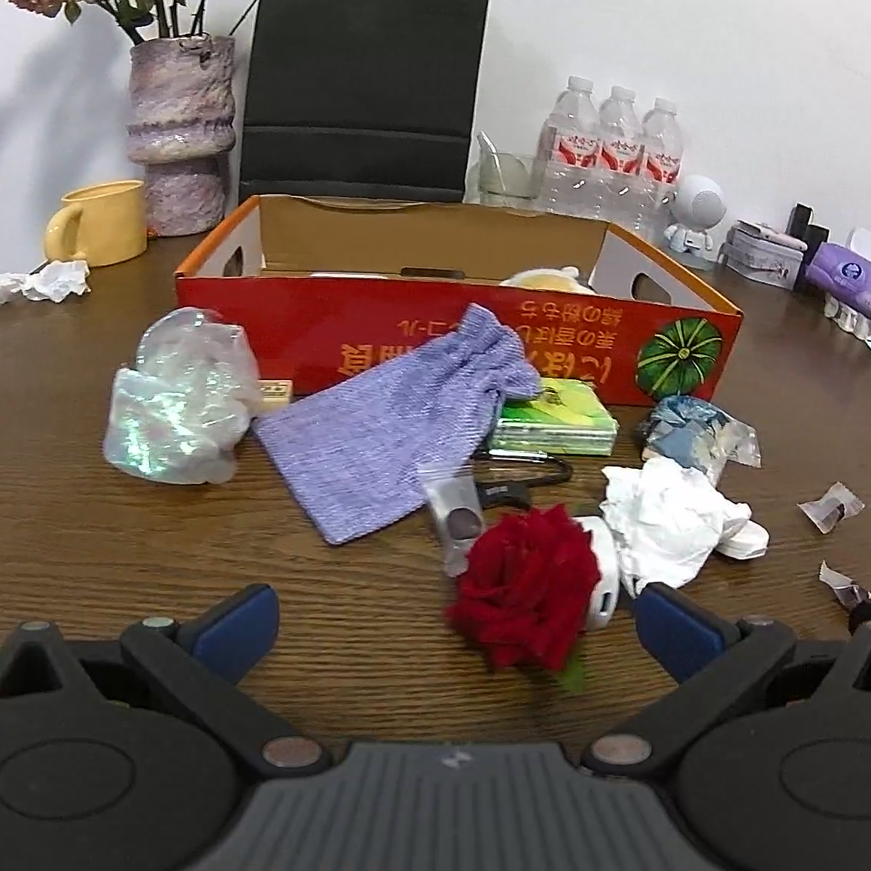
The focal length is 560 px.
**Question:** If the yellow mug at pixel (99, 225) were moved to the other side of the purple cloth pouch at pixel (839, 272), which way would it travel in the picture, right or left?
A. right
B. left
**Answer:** A

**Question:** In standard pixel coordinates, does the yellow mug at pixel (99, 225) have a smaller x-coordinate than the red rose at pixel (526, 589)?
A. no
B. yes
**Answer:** B

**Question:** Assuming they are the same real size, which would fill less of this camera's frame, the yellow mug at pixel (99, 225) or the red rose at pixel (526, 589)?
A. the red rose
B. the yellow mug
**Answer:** B

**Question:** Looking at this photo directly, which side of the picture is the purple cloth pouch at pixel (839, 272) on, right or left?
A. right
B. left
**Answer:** A

